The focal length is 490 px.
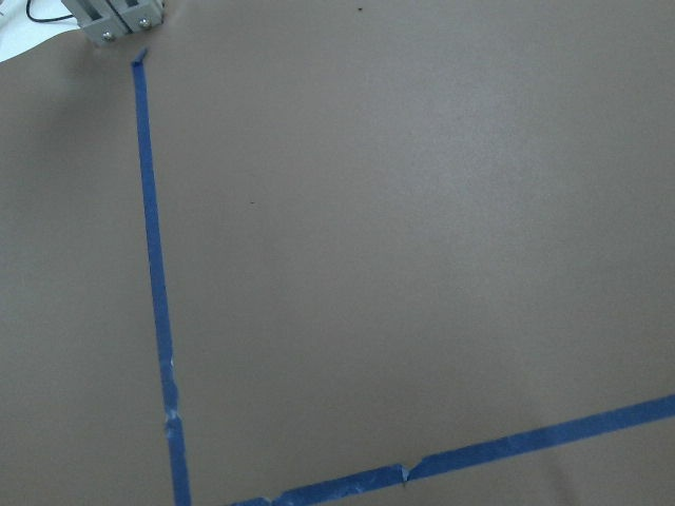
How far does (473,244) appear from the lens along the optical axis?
297mm

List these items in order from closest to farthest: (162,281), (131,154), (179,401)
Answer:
(179,401) → (162,281) → (131,154)

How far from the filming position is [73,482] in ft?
0.96

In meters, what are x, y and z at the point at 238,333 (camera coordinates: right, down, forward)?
(-0.063, 0.052, 0.306)

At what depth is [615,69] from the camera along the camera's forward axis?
12.57 inches

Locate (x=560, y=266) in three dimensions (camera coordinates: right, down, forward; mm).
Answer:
(128, 9, 282)

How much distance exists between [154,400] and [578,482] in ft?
0.79

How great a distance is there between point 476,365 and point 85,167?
1.044ft

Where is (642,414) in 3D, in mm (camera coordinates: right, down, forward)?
(156, 84, 249)

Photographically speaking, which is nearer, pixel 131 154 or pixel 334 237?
pixel 334 237

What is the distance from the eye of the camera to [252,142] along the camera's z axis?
354 millimetres

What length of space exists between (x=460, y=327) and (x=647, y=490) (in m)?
0.12

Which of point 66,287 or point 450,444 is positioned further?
point 66,287

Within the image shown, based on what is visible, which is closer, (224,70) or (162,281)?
(162,281)

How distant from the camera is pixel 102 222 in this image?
35.5cm

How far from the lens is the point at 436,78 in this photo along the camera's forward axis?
13.51 inches

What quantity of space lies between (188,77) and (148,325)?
19.9 cm

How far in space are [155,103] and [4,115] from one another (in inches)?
5.61

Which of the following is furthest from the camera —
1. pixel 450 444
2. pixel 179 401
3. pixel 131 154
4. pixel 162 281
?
pixel 131 154

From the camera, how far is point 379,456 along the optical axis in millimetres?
266

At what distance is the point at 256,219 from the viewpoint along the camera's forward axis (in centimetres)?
33.1

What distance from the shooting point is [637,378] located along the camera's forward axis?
10.04 inches

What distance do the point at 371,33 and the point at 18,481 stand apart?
1.265 feet
